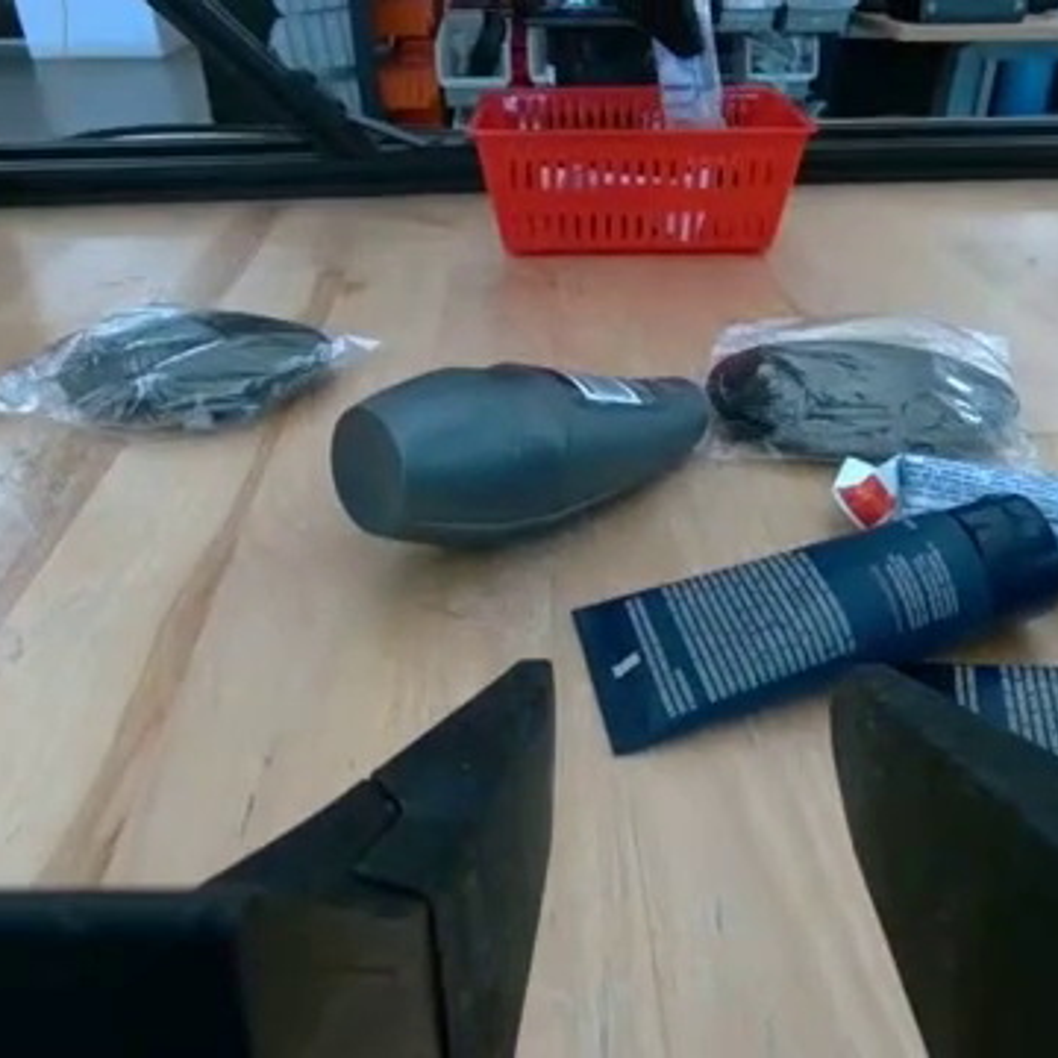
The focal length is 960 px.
- Judging by the image, how wide do you think the bottle seen at x=506, y=448 is? [mm] No need to be exact.
- 44 mm
- how far away is the blue tubes seen at x=830, y=618 from the camera in this shot
[mm] No need to be exact.
- 203 mm
